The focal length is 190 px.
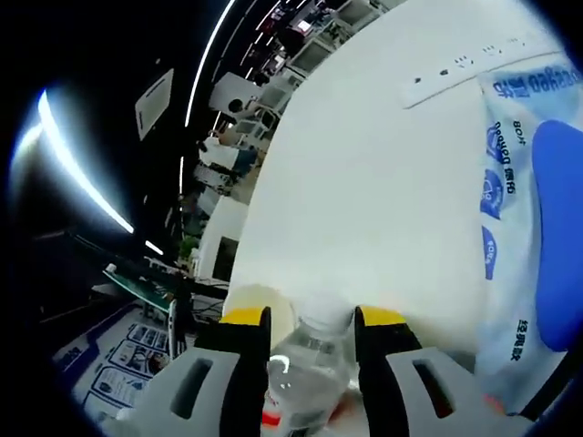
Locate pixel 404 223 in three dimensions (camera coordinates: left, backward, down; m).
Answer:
(-0.067, -0.127, 0.001)

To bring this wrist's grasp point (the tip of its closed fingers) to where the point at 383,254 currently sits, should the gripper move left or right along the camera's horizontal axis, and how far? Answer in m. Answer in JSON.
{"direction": "right", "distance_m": 0.042}

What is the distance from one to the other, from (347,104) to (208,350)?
1.077ft

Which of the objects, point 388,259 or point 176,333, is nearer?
point 388,259

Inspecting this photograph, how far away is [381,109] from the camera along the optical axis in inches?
7.39

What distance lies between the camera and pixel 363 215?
16.4cm

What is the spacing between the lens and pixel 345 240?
171 mm

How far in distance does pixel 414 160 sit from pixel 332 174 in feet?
0.36

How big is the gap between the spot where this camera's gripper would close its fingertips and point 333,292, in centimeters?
3.5

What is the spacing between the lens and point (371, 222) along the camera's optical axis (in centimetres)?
15.3

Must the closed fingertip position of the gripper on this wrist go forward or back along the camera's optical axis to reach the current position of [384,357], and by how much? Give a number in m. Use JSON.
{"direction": "back", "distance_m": 0.071}

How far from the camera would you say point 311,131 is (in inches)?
13.28

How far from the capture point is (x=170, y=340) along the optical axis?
0.34 metres

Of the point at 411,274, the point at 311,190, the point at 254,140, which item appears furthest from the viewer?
the point at 254,140

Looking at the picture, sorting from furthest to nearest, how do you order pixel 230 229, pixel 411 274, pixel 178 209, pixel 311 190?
pixel 178 209 → pixel 230 229 → pixel 311 190 → pixel 411 274

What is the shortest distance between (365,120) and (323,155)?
0.08m

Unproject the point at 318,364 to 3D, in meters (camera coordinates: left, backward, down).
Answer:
(-0.005, -0.098, 0.091)

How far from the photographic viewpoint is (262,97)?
255.0cm

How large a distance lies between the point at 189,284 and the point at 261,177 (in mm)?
467

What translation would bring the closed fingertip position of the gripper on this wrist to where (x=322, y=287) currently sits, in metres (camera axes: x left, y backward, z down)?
(0.001, -0.047, 0.007)

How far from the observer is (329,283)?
0.17 m

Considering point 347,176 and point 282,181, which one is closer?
point 347,176

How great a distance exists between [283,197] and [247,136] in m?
3.66

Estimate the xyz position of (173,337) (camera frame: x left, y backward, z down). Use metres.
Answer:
(0.368, -0.347, 0.311)

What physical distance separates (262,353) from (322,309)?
0.06 m

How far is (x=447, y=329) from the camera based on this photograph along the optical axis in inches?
2.94

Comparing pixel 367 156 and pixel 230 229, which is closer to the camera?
pixel 367 156
